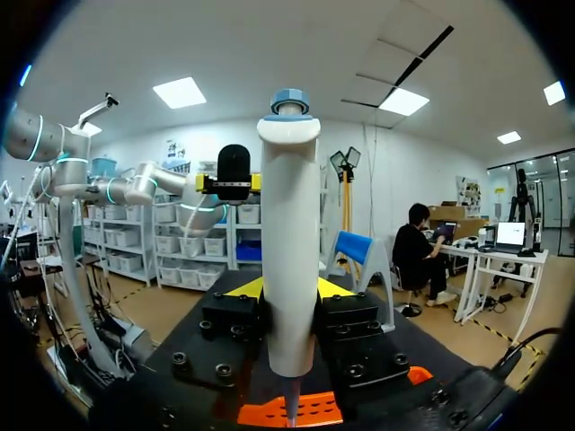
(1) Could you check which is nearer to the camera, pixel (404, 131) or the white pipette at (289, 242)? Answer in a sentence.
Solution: The nearer to the camera, of pixel (404, 131) and the white pipette at (289, 242), is the white pipette at (289, 242).
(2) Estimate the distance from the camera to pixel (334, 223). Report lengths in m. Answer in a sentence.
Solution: The camera is separated from pixel (334, 223) by 2.76 metres.
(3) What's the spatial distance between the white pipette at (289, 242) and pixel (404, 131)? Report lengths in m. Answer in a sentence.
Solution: A string stretched from the white pipette at (289, 242) to pixel (404, 131) would measure 3.90 metres.
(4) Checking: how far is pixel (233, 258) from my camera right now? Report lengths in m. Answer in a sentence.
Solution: Measured from the camera, pixel (233, 258) is 2.16 metres away.
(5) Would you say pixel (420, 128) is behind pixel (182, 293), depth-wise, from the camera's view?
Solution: yes
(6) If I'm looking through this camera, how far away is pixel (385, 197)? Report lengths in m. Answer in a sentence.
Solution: The depth at pixel (385, 197) is 2.86 metres.
